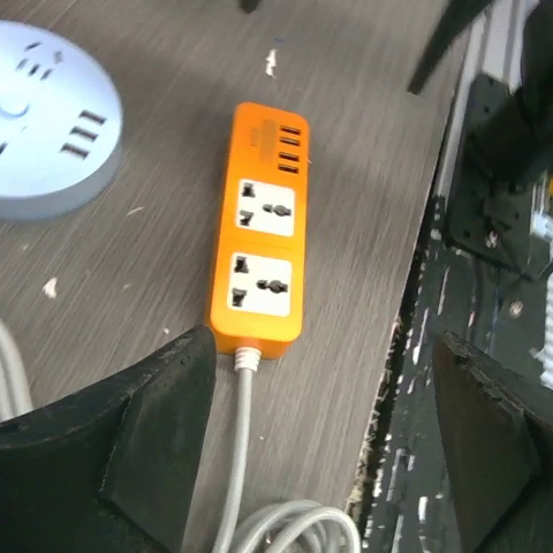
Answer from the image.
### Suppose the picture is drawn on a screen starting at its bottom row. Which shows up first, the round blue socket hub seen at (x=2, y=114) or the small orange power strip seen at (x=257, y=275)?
the small orange power strip

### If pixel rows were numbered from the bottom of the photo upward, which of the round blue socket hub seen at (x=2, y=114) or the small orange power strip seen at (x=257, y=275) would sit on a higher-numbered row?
the round blue socket hub

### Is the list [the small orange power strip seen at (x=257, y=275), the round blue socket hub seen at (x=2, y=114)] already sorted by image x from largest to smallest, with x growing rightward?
yes

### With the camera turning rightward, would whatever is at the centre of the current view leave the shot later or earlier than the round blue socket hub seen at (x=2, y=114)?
later

